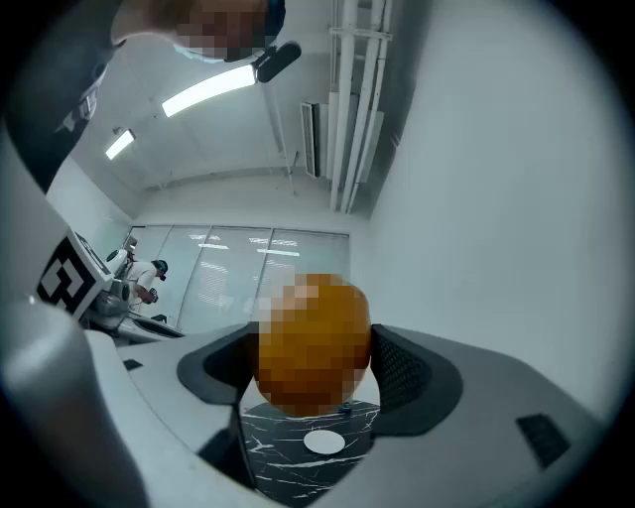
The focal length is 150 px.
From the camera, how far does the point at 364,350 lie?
0.067m

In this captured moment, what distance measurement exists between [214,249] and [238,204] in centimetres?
93.8

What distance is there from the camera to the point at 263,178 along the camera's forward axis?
9.292 feet

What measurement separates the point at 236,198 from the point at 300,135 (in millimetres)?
1609

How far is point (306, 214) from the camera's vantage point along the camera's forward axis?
7.457 feet

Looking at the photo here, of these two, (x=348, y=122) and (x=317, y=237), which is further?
(x=317, y=237)

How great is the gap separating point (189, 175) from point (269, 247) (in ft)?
9.819

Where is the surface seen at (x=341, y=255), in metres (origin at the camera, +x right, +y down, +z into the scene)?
(0.348, 0.028, 1.942)

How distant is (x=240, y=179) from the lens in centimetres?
288.9

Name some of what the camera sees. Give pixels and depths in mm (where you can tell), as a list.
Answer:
- food (315, 344): 62 mm
- plate (323, 443)

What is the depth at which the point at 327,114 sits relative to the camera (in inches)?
48.10

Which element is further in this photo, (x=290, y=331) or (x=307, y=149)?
(x=307, y=149)

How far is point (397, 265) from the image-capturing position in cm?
112.8

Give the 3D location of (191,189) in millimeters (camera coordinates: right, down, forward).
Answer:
(-3080, -1612, 2946)

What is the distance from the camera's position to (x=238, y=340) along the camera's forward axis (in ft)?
0.204

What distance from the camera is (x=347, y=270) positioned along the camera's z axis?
6.034 feet

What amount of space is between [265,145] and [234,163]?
80.9cm

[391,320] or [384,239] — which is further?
[384,239]
